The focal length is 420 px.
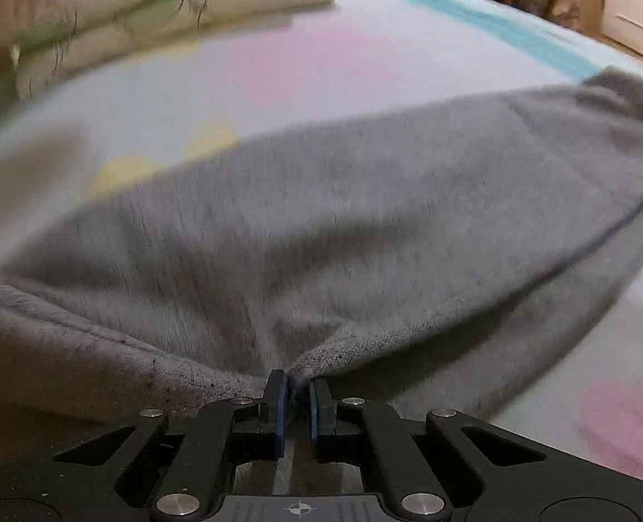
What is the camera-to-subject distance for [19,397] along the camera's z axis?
0.14 metres

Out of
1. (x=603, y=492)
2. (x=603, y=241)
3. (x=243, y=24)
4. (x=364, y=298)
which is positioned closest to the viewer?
(x=603, y=492)

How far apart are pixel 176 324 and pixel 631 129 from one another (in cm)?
39.3

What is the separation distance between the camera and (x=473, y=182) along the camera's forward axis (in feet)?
0.78

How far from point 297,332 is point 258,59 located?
0.43 metres

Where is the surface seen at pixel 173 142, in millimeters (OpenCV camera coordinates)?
(-125, -103, 333)

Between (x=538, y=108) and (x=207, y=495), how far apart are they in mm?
356

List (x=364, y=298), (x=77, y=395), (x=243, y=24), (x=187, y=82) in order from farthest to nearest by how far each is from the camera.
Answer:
(x=243, y=24) → (x=187, y=82) → (x=364, y=298) → (x=77, y=395)

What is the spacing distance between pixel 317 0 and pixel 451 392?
782 mm

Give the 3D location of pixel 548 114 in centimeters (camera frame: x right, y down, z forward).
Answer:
(18.9, -12.4, 29.6)

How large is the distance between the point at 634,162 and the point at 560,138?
7.1cm

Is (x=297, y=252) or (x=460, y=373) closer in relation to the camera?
(x=460, y=373)

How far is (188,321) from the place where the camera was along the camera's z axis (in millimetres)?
169

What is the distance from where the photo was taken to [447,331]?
6.71 inches

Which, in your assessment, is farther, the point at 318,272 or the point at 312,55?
the point at 312,55

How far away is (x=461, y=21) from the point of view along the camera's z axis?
59.0 cm

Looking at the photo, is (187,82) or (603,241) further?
(187,82)

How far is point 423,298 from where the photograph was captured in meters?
0.18

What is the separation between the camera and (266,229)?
0.20 meters

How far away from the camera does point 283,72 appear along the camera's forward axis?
0.43 m

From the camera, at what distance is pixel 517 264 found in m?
0.19

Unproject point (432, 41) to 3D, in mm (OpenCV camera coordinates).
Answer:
(152, -296, 494)

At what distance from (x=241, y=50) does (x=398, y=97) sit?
0.900 feet
